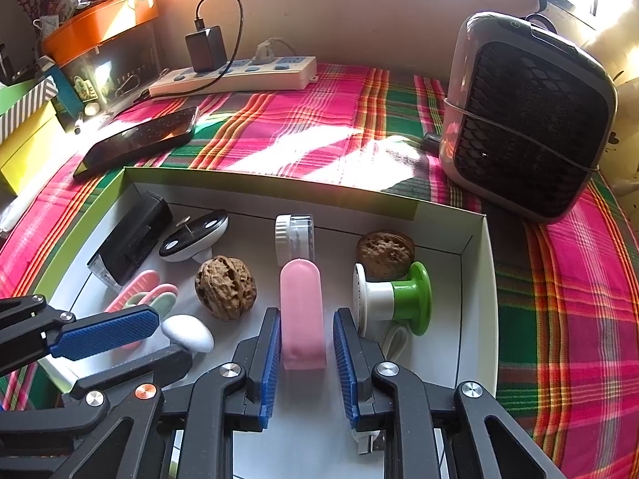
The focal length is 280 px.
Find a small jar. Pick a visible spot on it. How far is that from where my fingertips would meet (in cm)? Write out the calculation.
Where the fingertips would meet: pixel (307, 323), depth ~ 12.9 cm
Small jar: pixel (295, 236), depth ~ 13.2 cm
Forward = object depth - fingertip depth = 13.2 - 12.9 = 0.3 cm
Right of the fingertips ~ -0.6 cm
Down from the fingertips ~ -4.1 cm
Straight-line distance = sqrt(forward**2 + right**2 + down**2) = sqrt(0.3**2 + (-0.6)**2 + (-4.1)**2) = 4.2 cm
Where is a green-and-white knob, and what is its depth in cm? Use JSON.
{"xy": [391, 297], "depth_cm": 11.0}
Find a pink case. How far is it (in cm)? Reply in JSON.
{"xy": [303, 312], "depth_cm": 11.2}
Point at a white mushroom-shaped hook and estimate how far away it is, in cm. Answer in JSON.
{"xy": [186, 333], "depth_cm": 11.0}
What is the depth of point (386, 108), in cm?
26.2
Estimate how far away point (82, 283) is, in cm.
15.0
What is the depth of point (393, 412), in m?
0.06
